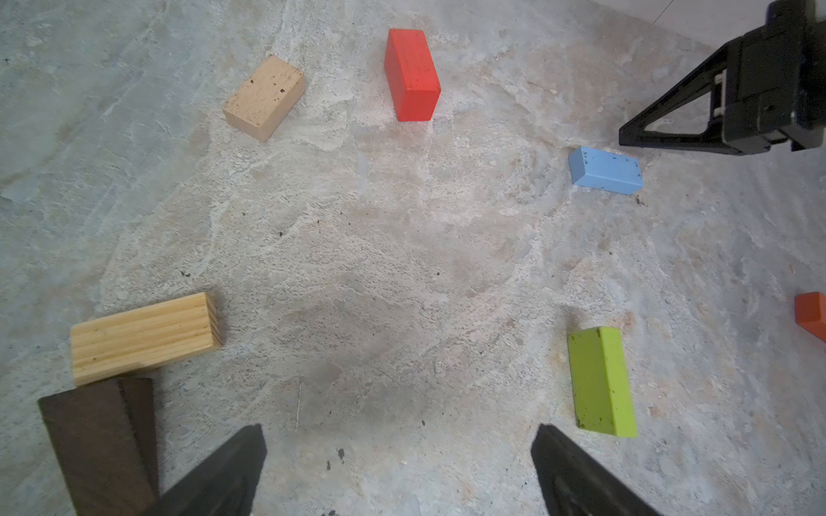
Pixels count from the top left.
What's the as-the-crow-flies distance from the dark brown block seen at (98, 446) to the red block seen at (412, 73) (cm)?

~27.6 cm

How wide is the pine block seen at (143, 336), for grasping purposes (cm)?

~3.0 cm

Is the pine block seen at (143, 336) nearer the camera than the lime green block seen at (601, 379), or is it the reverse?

the pine block

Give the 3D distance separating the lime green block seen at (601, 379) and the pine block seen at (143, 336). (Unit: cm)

~26.2 cm

